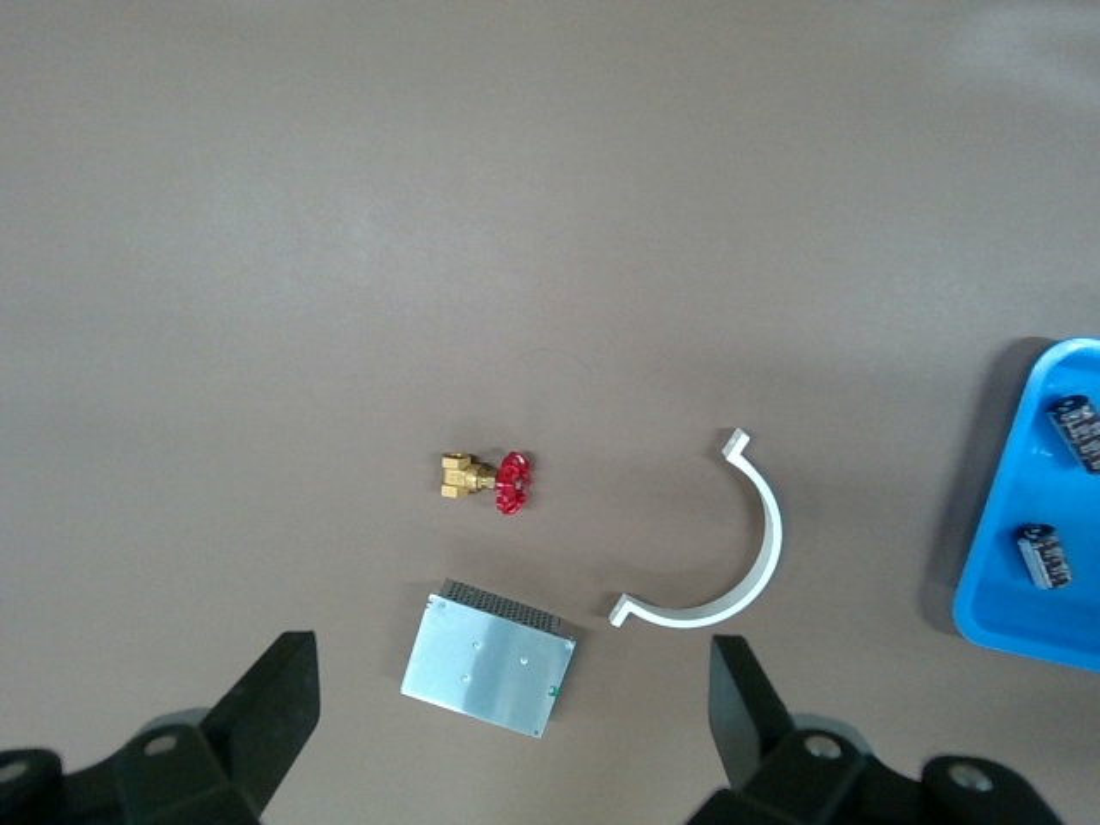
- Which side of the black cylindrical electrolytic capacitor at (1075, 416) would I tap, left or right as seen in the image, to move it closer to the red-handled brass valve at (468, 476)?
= right
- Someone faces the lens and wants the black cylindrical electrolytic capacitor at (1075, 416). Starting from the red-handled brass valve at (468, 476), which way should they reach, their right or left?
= left
